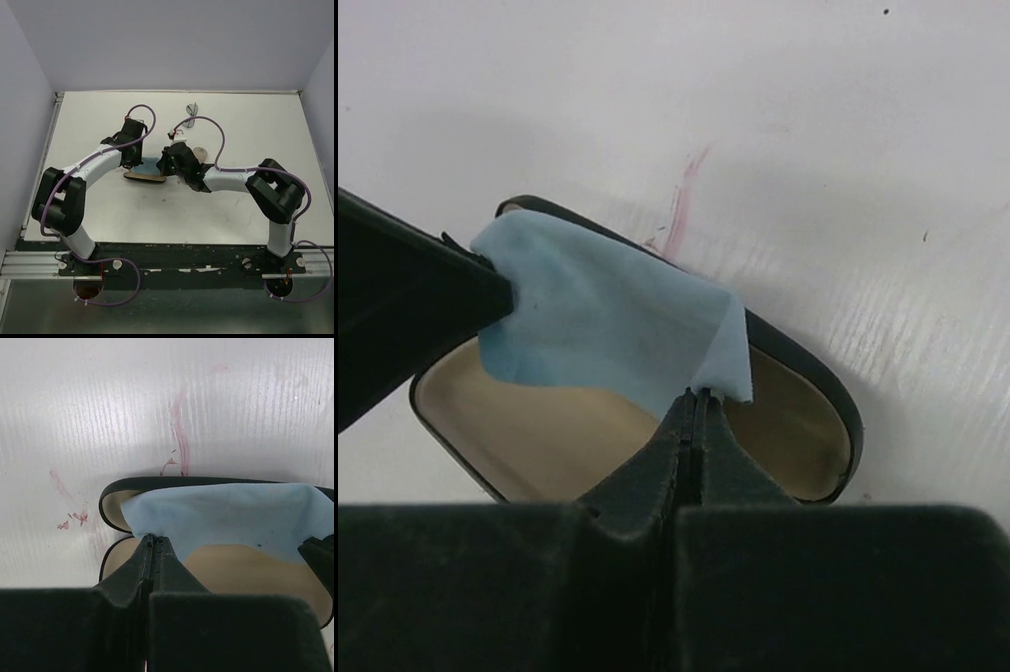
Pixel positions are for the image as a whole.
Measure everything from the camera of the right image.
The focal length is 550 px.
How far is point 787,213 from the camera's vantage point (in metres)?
0.20

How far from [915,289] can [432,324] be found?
0.493 ft

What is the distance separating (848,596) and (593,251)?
0.532 ft

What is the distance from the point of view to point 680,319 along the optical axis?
6.69 inches

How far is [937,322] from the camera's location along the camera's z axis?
171mm

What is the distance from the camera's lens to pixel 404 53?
32.6 centimetres

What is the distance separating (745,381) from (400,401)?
0.721ft

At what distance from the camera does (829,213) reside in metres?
0.19

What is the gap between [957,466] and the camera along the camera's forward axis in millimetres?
163

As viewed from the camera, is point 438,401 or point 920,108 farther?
point 438,401

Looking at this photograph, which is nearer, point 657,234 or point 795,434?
point 795,434

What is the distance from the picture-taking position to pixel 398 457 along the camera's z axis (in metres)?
0.28

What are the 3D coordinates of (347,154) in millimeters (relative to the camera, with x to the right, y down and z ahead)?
(-193, -107, 340)

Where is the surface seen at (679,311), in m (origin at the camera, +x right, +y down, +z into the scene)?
(0.002, -0.007, 0.169)

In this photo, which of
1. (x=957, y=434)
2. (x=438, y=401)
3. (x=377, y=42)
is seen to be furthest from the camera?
(x=377, y=42)

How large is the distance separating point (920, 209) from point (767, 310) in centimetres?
6.3

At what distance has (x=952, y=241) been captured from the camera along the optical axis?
17.2 cm
